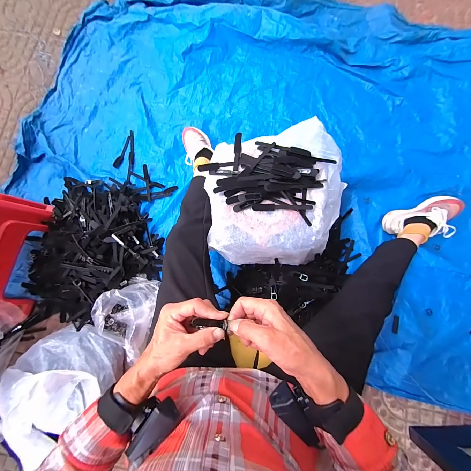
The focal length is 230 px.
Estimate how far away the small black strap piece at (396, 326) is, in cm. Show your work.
Edge pixels: (396, 315), (394, 333)
Physical size ~ 6.1 cm
Size in the image = sqrt((396 - 394)**2 + (333 - 315)**2) = 18 px
Depth = focal length * physical size / size in the image = 230 * 6.1 / 18 = 77.9 cm
